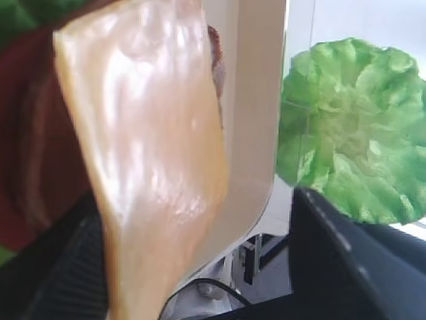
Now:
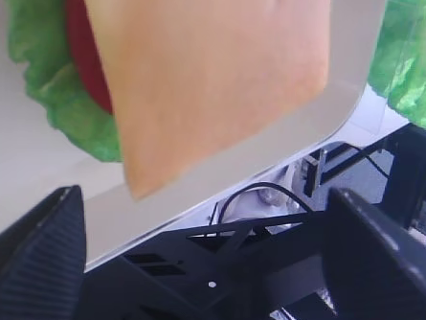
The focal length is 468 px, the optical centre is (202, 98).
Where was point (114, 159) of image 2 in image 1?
hidden
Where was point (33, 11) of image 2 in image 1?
out of view
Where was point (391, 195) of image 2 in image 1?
hidden
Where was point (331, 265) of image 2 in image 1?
on the gripper
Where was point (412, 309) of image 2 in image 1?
on the gripper
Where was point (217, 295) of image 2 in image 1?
out of view
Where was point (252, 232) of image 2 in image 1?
out of view
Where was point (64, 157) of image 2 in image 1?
out of view
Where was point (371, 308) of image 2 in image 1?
on the gripper
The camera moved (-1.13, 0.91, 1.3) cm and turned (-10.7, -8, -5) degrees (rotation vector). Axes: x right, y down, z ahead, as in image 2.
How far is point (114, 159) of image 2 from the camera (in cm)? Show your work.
Same point in image 1: hidden, so can't triangulate
Depth by eye ≈ 16.2 cm
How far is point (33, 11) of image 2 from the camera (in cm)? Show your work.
Same point in image 1: out of view, so can't triangulate
Depth by eye ≈ 12.3 cm
